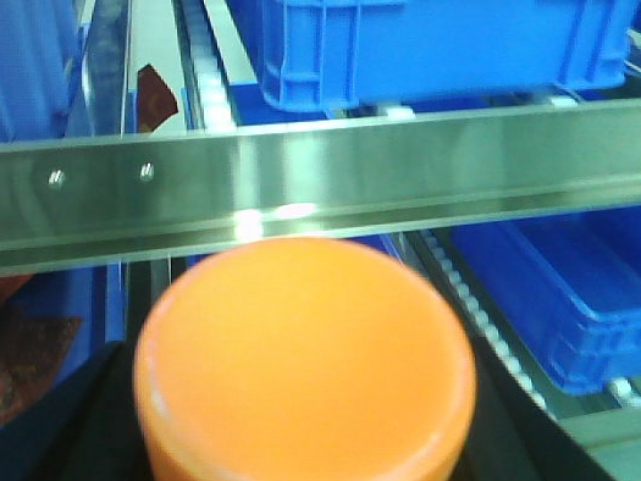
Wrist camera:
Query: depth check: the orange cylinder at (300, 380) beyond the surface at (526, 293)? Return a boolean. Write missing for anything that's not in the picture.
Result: false
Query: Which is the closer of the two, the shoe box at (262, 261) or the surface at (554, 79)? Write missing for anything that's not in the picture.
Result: missing
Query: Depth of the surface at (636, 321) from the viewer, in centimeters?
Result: 85.1
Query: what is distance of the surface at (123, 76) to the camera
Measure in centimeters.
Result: 46.5
